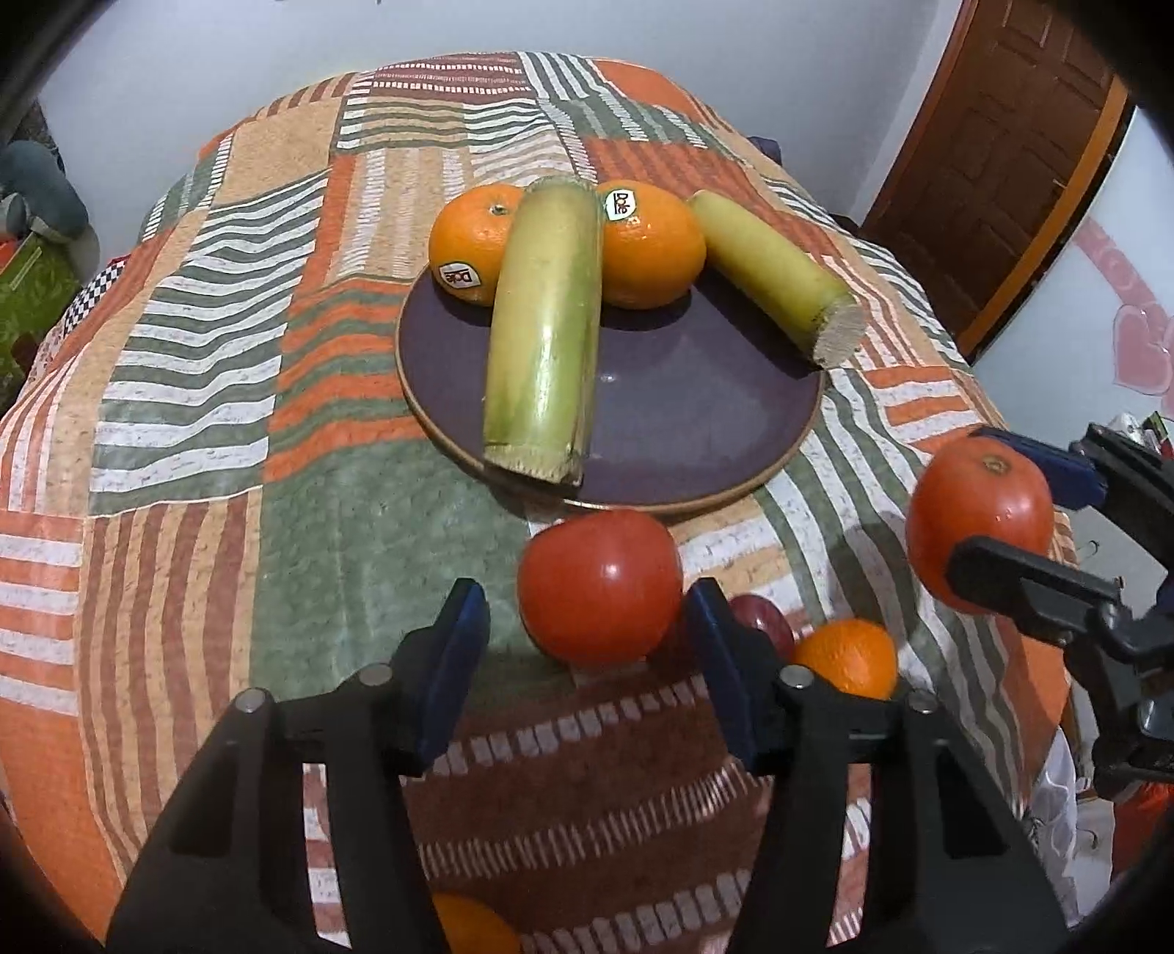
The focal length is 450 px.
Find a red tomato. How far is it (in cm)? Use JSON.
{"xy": [601, 577], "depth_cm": 10.5}
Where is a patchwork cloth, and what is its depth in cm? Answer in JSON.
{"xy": [230, 505], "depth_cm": 14.4}
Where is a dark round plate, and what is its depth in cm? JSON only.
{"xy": [706, 398], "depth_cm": 18.6}
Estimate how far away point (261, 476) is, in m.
0.152
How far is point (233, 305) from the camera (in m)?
0.200
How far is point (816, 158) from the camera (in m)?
1.356
